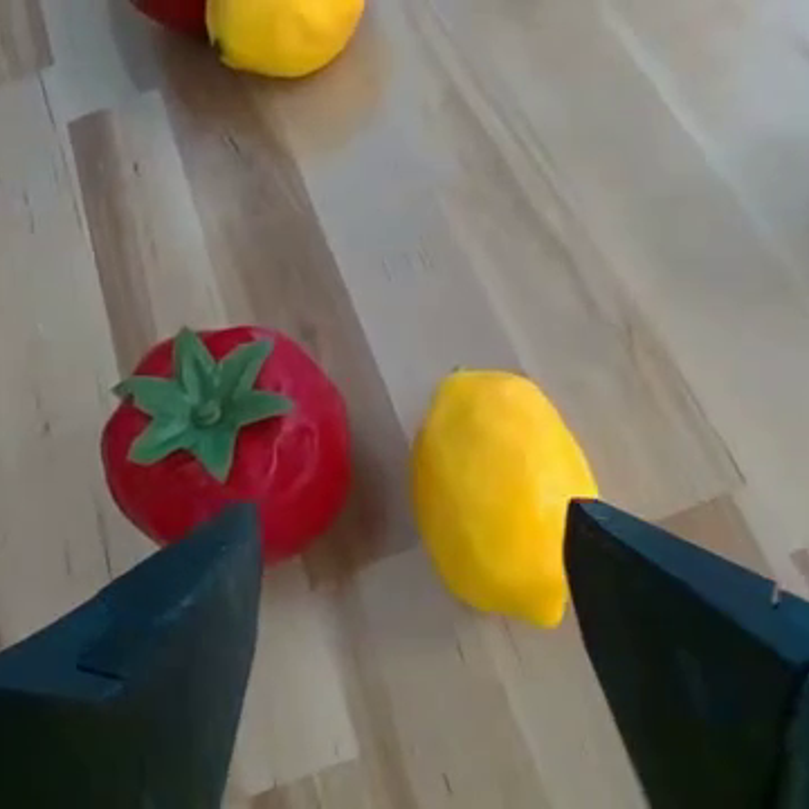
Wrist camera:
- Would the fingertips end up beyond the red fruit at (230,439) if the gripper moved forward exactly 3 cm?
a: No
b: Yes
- a
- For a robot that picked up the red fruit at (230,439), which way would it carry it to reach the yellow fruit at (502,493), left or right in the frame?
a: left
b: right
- b
